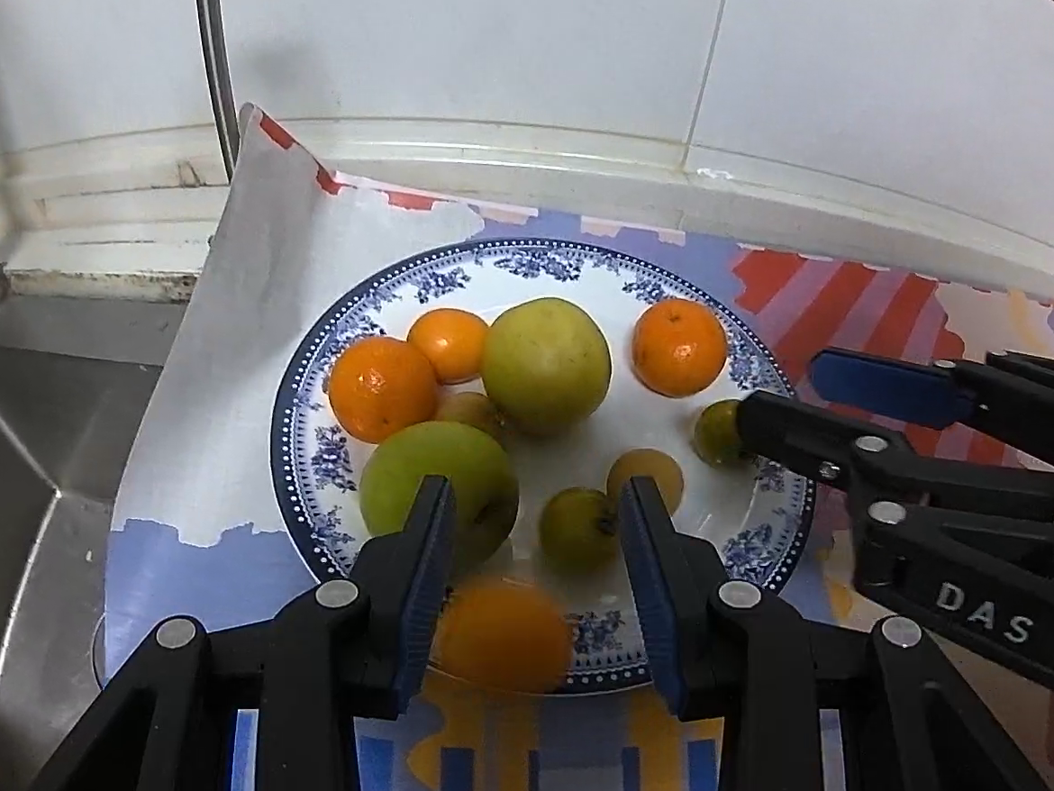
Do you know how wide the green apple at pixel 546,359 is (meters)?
0.048 meters
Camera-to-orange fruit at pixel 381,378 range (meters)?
0.188 meters
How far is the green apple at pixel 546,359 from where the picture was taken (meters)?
0.196 meters
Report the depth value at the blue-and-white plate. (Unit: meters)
0.193 meters
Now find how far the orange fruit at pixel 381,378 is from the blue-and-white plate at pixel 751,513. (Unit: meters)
0.145 meters
